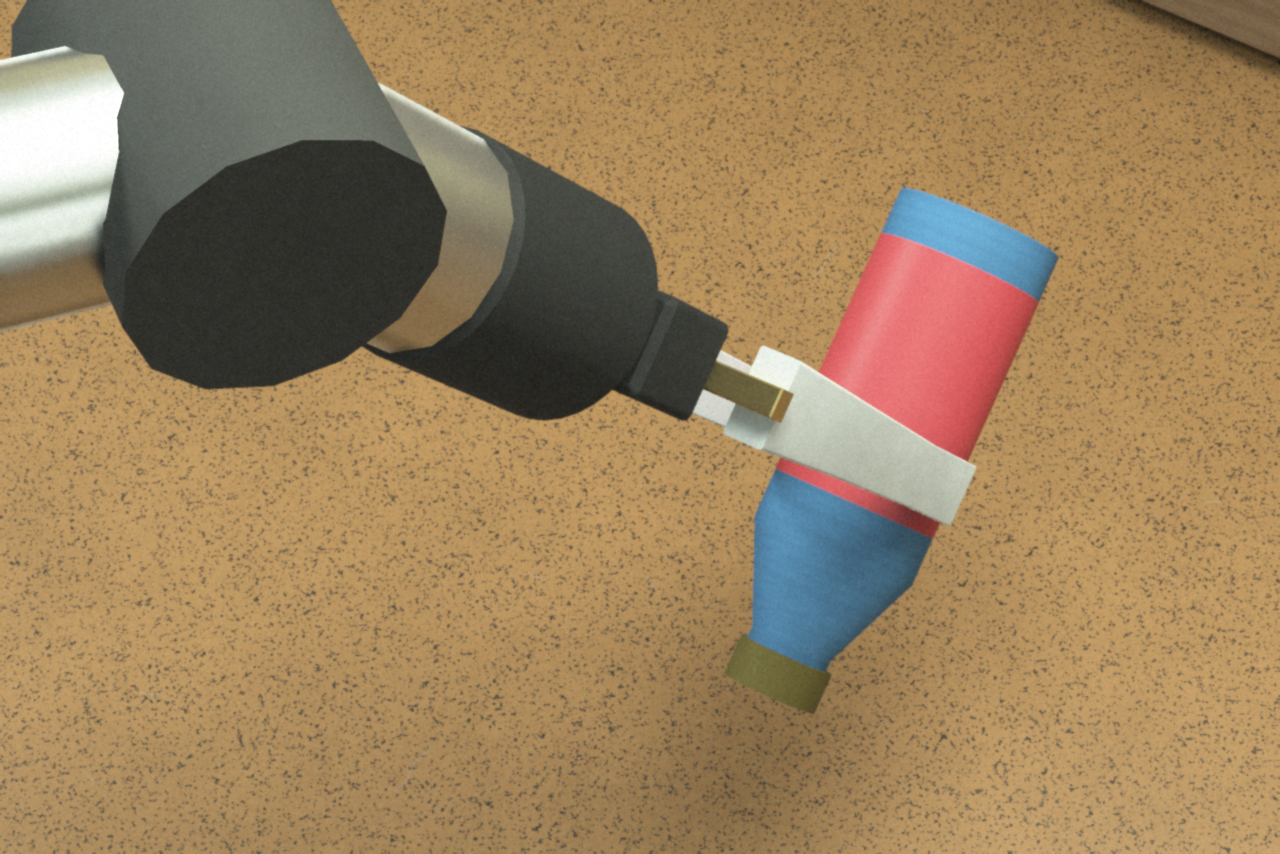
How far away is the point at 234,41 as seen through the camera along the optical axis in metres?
0.634

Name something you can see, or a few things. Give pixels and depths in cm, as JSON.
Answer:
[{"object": "bottle", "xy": [924, 374], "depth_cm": 86.6}]

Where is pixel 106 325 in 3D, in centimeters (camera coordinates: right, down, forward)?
(-20.8, -4.0, 114.9)

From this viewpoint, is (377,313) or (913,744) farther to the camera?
(913,744)

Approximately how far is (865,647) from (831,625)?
0.175 metres

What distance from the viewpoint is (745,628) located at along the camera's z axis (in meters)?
1.055

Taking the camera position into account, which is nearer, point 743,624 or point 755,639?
point 755,639

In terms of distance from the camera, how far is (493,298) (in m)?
0.704

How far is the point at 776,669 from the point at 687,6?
1.473 ft

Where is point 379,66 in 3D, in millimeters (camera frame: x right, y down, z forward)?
(-109, -151, 1232)

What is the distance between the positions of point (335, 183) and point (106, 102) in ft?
0.172

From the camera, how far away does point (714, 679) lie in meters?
1.043

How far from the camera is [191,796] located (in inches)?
40.09

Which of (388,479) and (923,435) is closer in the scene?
(923,435)

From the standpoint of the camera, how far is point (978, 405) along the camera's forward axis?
0.876m

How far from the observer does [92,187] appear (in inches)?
24.74

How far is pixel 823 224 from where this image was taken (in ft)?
3.847

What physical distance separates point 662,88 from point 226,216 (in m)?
0.613
